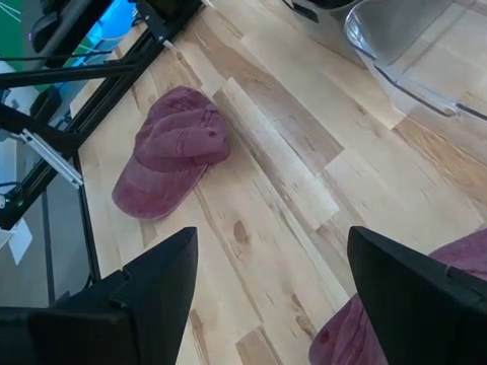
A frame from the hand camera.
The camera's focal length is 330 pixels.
In reality, the maroon hat at (182, 145) is 11.3cm wide.
The actual length of the maroon hat at (182, 145) is close to 20.2cm.
From the lens, the maroon hat at (182, 145) is about 41.6cm away.
